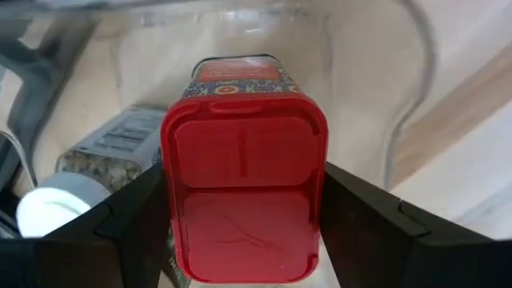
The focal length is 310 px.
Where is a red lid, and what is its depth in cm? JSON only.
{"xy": [243, 176], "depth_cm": 8.9}
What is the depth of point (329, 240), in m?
0.090
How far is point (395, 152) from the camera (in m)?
0.199
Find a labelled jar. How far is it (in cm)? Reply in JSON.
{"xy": [114, 142], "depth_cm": 16.1}
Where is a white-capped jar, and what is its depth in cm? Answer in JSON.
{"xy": [51, 208], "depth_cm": 12.5}
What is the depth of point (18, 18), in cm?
20.6
